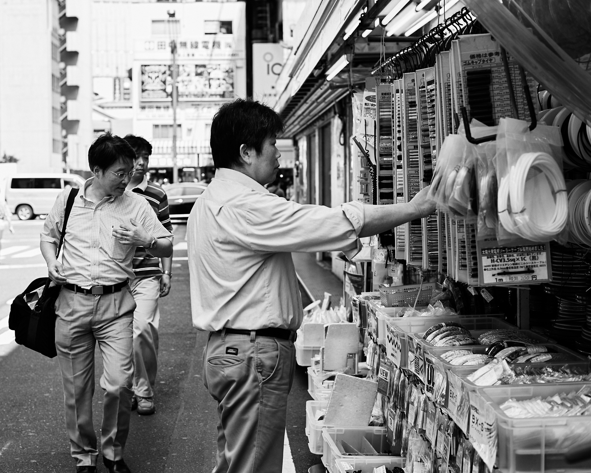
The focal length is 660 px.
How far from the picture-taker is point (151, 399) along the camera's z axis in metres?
5.46

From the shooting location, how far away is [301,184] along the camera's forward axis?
1905 cm

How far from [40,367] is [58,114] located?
4952cm

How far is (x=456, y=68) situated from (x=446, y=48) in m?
0.39

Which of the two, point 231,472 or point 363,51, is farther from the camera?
point 363,51

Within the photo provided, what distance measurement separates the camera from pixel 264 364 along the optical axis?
102 inches

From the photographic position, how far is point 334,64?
5707mm

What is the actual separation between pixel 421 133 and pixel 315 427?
2.02 metres

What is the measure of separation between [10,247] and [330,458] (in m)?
17.0

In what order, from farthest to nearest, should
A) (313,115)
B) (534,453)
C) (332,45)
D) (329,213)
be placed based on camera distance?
(313,115) → (332,45) → (329,213) → (534,453)

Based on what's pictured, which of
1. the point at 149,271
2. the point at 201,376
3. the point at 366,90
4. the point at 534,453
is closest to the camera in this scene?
the point at 534,453

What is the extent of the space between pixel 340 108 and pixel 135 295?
5267mm

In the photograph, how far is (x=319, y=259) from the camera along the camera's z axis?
46.2 feet

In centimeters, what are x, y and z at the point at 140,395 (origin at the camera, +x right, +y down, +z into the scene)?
(-126, 130, 540)

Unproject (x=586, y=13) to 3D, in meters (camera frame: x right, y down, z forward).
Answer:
(0.89, -0.68, 2.02)

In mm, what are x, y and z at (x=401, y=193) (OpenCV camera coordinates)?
(508, -203, 3162)

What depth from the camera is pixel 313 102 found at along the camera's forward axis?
9.66m

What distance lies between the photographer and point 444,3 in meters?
3.07

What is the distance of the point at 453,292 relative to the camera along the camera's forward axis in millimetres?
3510

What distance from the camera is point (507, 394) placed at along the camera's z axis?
217 centimetres

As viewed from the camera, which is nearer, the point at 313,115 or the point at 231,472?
the point at 231,472

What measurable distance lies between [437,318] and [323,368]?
1.83 m

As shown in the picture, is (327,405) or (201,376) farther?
(201,376)
